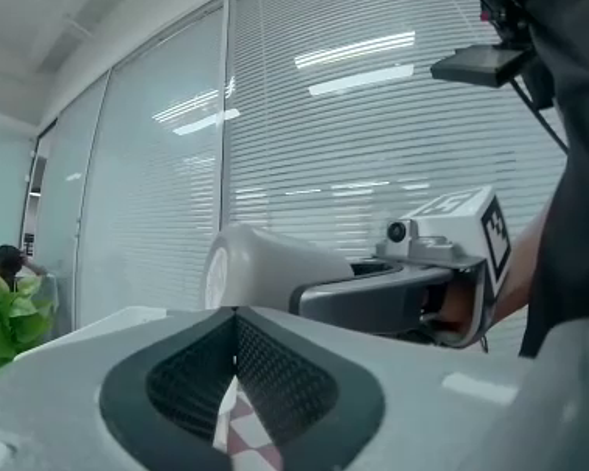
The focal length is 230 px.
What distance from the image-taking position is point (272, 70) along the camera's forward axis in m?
0.76

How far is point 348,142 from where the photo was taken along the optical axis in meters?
0.68

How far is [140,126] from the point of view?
1.00 meters

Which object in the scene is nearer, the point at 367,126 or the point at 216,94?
the point at 367,126

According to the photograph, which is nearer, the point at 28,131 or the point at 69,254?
the point at 69,254

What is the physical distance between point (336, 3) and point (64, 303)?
239.5cm

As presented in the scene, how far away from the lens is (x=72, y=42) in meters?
1.55

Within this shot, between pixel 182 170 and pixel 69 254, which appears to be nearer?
pixel 182 170

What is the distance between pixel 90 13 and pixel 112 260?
2.99m

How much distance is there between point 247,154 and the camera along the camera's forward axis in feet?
2.57

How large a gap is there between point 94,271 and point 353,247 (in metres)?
1.38

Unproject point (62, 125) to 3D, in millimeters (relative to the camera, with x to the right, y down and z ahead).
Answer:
(-2305, -1053, 1472)

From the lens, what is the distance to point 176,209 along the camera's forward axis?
882 mm

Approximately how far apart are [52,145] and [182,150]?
7.300ft

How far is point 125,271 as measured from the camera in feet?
3.21

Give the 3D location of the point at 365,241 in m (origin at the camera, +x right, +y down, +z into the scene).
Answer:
(0.198, 0.019, 0.666)

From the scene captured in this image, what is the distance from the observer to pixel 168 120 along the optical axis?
3.062 feet

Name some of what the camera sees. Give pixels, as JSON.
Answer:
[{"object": "cup", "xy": [266, 261]}]
